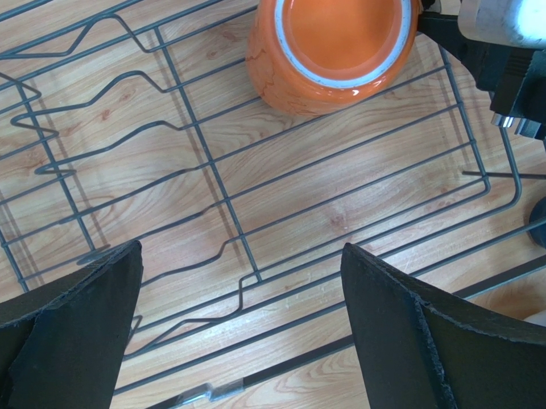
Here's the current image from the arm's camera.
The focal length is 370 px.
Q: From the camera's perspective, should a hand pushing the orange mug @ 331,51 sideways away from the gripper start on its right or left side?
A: left
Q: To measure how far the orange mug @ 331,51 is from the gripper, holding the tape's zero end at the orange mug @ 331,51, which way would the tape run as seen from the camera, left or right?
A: left
